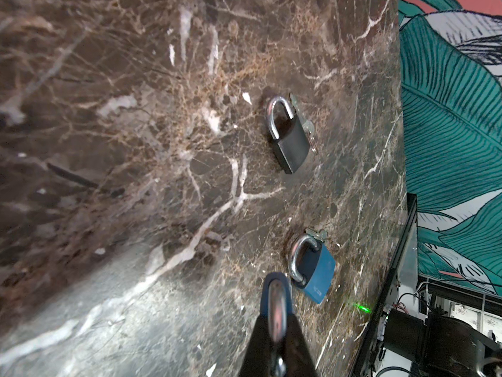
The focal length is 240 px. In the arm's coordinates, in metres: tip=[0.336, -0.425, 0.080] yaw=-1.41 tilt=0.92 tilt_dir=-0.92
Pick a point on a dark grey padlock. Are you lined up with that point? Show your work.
Dark grey padlock: at (290, 141)
Spot straight below the gripper: (191, 282)
Error right in the image ≈ 0.071 m
Error up in the image ≈ 0.078 m
Image right, in the arm's axes = (cos(yaw), sin(yaw)) = (cos(-1.41), sin(-1.41)) = (0.160, -0.987)
Image up, in the arm's axes = (-sin(yaw), cos(yaw)) = (0.987, 0.160)
Move = error right × image right + error up × image up = 0.071 × (0.160, -0.987) + 0.078 × (0.987, 0.160) = (0.088, -0.058) m
New position = tip + move = (0.336, -0.425) + (0.088, -0.058) = (0.424, -0.483) m
Length of the move = √(0.088² + (-0.058)²) = 0.105 m
Lined up (within 0.02 m)? 0.105 ≥ 0.02, so no
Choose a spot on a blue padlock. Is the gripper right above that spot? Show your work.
Blue padlock: at (311, 268)
Spot straight below the gripper: (191, 282)
Error right in the image ≈ 0.108 m
Error up in the image ≈ -0.023 m, ignoring height (the point only appears above the landing spot because of the viewpoint)
Image right, in the arm's axes = (cos(yaw), sin(yaw)) = (cos(-1.41), sin(-1.41)) = (0.160, -0.987)
Image up, in the arm's axes = (-sin(yaw), cos(yaw)) = (0.987, 0.160)
Move = error right × image right + error up × image up = 0.108 × (0.160, -0.987) + (-0.023) × (0.987, 0.160) = (-0.005, -0.110) m
New position = tip + move = (0.336, -0.425) + (-0.005, -0.110) = (0.331, -0.535) m
Length of the move = √((-0.005)² + (-0.110)²) = 0.110 m
Lined up (within 0.02 m)? 0.110 ≥ 0.02, so no
